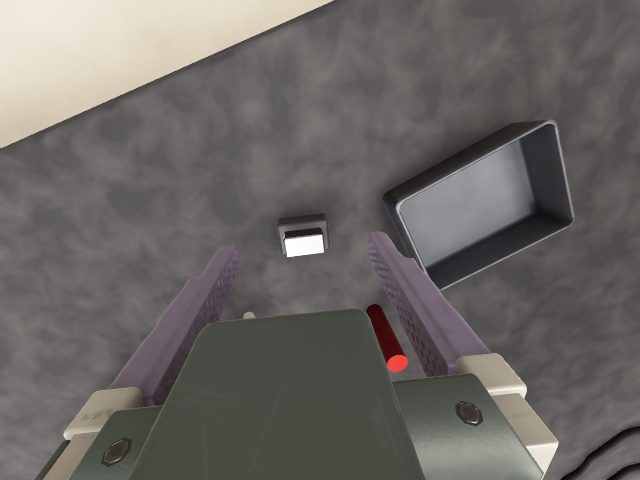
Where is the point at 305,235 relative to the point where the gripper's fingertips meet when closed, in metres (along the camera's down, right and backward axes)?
(-0.011, -0.005, -0.119)

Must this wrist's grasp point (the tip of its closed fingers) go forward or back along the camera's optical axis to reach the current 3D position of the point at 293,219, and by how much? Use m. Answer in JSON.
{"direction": "forward", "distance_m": 0.153}

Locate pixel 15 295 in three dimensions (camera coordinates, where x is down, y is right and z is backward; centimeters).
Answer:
(7.2, -39.3, -34.5)

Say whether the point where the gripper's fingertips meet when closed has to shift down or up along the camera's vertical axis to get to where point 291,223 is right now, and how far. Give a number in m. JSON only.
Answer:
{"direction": "up", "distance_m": 0.026}

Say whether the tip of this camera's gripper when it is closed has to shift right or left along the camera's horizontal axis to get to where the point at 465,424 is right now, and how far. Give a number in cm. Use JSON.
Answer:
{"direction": "right", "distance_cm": 3.8}

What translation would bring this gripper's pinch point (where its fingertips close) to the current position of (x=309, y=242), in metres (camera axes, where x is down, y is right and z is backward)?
(-0.004, -0.001, -0.121)

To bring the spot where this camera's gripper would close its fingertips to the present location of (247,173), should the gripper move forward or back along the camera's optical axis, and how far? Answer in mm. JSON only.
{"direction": "forward", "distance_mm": 147}

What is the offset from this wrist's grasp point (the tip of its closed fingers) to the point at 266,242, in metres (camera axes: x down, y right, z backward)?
(-0.003, -0.059, -0.178)

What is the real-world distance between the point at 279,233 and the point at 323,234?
5.1cm

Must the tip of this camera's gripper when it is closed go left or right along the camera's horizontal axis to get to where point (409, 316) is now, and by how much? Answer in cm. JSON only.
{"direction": "right", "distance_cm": 4.4}

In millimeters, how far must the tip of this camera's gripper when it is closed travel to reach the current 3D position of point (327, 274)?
206

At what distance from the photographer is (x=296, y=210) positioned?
0.34 meters

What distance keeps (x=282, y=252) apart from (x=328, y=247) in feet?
0.18

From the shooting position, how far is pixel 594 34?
0.29m

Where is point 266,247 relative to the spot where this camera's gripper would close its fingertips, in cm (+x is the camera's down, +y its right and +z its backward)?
(0.3, -5.9, -18.0)

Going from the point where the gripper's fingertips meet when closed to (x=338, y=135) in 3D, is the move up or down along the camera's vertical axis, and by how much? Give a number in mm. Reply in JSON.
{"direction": "up", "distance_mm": 127}

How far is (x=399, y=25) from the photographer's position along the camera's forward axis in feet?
0.91

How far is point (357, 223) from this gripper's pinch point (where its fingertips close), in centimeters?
19.0

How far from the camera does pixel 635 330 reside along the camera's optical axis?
0.45 meters

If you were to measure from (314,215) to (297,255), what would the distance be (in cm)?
6.1
